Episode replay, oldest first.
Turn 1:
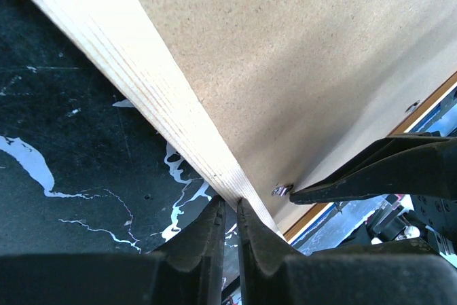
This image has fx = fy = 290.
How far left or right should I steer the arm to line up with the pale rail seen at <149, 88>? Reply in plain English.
That's 0.8 inches left.

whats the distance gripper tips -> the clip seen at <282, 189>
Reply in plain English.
About 2.5 inches.

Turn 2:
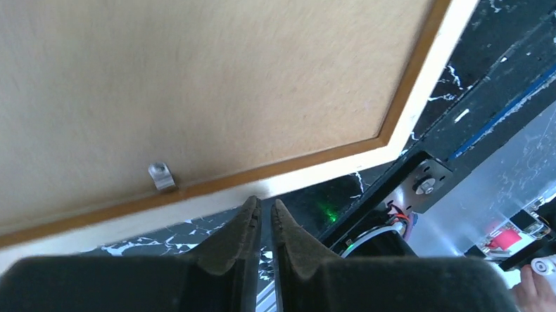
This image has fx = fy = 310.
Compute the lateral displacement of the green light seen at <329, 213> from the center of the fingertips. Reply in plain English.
Probably 1.9 inches right.

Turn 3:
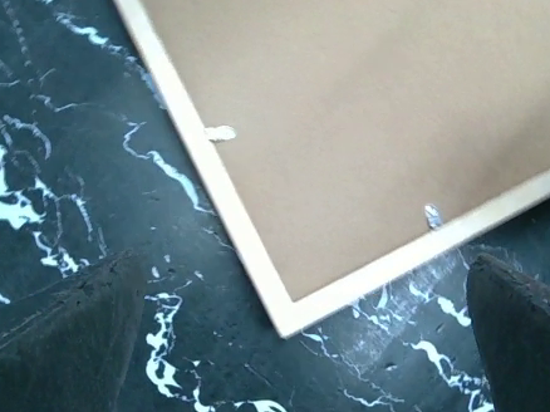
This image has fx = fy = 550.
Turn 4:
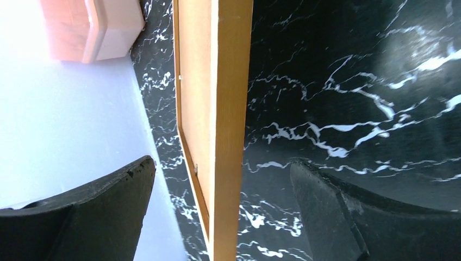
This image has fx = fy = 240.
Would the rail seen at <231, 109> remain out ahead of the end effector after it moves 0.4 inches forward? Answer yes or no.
yes

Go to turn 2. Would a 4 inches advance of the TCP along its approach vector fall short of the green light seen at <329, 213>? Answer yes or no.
no

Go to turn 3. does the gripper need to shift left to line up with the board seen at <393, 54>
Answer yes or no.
no

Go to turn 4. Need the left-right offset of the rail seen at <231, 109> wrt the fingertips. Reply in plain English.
0.2 inches right, roughly.

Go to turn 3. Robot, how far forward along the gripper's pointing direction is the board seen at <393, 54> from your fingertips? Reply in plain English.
Close to 10.0 inches.

